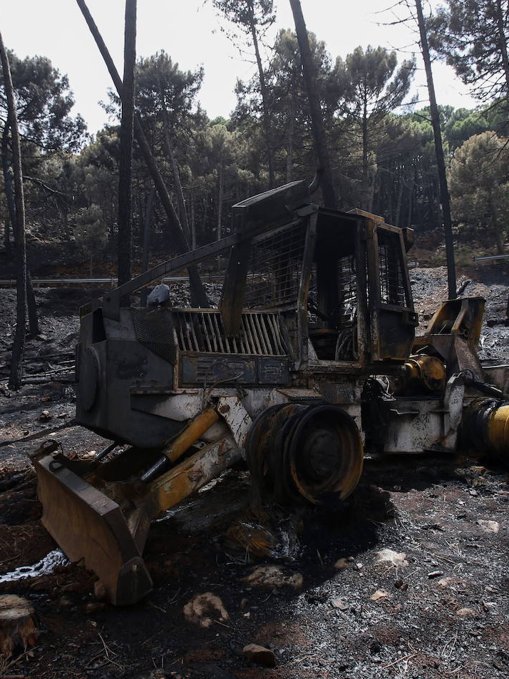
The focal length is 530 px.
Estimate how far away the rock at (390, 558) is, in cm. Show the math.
Endpoints: (376, 555), (406, 560)
Physical span ≈ 20.8 cm
Apparent span = √((406 - 376)² + (560 - 555)²) = 30 px
Depth = focal length × physical span / apparent span = 530 × 20.8 / 30 = 367.5 cm
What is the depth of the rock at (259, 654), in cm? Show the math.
Endpoints: (241, 650), (276, 660)
Physical span ≈ 16.9 cm
Apparent span = √((276 - 241)² + (660 - 650)²) = 36 px
Depth = focal length × physical span / apparent span = 530 × 16.9 / 36 = 248.8 cm
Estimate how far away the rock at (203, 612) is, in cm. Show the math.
Endpoints: (184, 616), (223, 604)
Physical span ≈ 23.1 cm
Apparent span = √((223 - 184)² + (616 - 604)²) = 41 px
Depth = focal length × physical span / apparent span = 530 × 23.1 / 41 = 298.6 cm
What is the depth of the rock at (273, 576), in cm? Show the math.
Endpoints: (244, 579), (303, 582)
Physical span ≈ 37.7 cm
Apparent span = √((303 - 244)² + (582 - 579)²) = 59 px
Depth = focal length × physical span / apparent span = 530 × 37.7 / 59 = 338.7 cm
